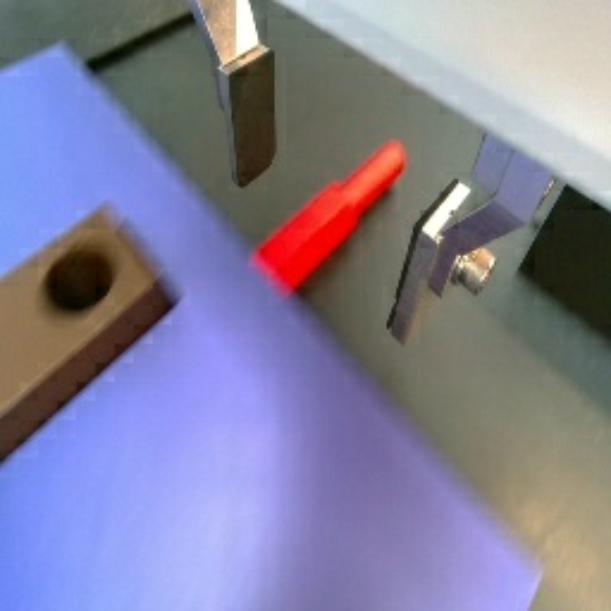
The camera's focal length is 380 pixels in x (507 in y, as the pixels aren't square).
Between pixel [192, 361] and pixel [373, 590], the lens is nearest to pixel [373, 590].
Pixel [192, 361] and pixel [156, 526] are 3.1 centimetres apart.
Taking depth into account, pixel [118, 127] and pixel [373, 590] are 14.5 centimetres apart.
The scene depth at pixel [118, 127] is 14.3 centimetres.
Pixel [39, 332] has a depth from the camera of 9.0 centimetres.
